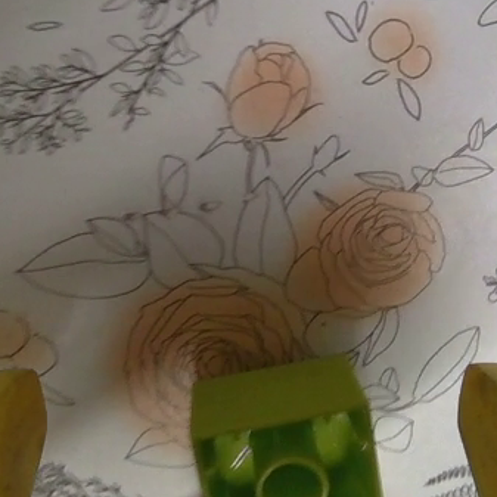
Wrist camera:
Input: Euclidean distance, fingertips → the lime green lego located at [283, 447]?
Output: 1.6 centimeters
